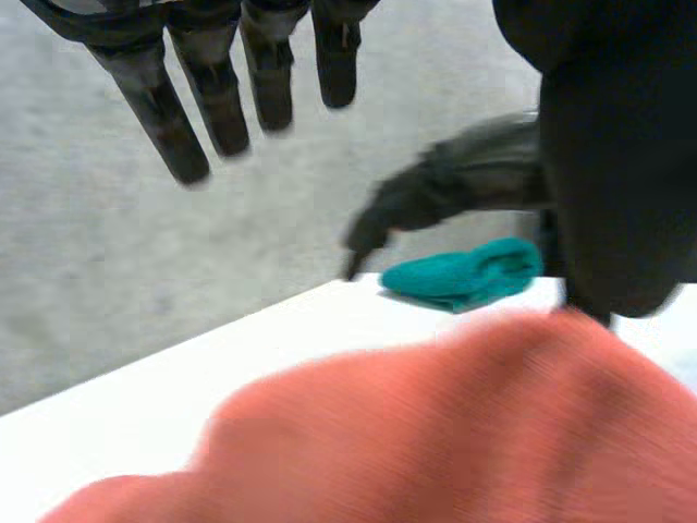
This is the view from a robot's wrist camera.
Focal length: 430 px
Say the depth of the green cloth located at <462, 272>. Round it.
~60 cm
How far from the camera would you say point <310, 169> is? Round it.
~91 cm
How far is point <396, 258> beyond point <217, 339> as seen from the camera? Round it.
~43 cm
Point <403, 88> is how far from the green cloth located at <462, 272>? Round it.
~71 cm
